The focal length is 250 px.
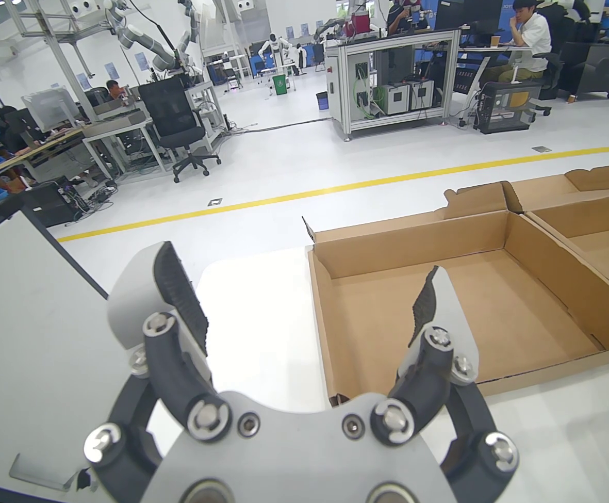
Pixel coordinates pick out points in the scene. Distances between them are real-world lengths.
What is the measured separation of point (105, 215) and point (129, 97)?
1.875 meters

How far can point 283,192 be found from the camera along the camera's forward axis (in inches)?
87.63

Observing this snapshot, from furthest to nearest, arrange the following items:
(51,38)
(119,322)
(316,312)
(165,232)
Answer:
(51,38), (165,232), (316,312), (119,322)

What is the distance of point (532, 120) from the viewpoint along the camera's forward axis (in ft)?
8.285

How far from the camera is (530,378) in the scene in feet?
0.759

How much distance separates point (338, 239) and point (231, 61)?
7.052 m

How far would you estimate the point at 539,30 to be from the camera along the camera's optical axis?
84.26 inches

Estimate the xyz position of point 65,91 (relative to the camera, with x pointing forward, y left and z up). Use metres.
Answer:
(3.137, 3.370, 2.263)

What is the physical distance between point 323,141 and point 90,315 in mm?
3036

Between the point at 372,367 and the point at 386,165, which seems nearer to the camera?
the point at 372,367

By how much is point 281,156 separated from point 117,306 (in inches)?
119.72

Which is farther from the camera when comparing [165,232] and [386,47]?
[386,47]

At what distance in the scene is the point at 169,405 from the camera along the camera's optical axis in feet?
0.212

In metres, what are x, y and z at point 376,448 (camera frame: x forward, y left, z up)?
(0.054, -0.016, -0.045)

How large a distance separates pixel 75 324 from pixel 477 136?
3274 mm

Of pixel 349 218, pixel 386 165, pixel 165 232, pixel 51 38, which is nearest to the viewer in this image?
pixel 349 218

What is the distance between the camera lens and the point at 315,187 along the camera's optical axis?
220.0cm

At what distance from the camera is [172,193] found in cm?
265.2

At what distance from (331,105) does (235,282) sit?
3.374m

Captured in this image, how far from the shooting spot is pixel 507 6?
2.323m

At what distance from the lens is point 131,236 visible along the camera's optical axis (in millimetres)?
2112

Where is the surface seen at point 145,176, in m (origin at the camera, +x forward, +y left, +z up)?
(3.228, 2.149, 1.009)

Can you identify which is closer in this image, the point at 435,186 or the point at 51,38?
the point at 435,186
